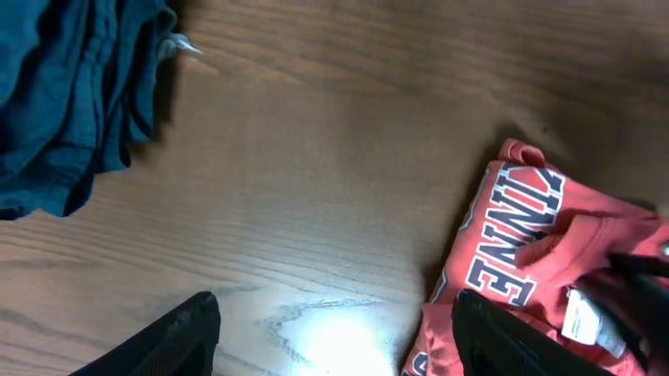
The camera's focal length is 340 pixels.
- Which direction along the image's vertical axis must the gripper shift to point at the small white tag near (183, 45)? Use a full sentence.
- Judging by the wrist camera, the tool tip reaches alignment with the small white tag near (183, 45) by moving up.
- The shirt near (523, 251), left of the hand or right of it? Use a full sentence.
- Relative to my fingers, the shirt near (523, 251) is on my right.
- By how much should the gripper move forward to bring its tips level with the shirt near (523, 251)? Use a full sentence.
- For the fingertips to be even with the shirt near (523, 251), the arm must advance 0.114 metres.
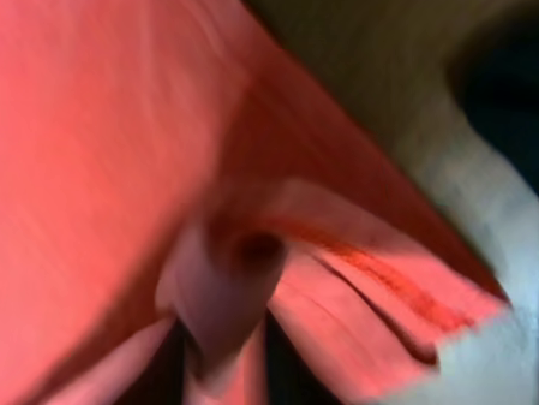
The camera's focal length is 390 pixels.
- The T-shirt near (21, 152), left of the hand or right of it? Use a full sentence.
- Relative to my fingers, the T-shirt near (21, 152) is on my left.
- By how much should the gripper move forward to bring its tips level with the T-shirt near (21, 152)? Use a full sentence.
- For the fingertips to be even with the T-shirt near (21, 152), the arm must advance 0.135 metres.
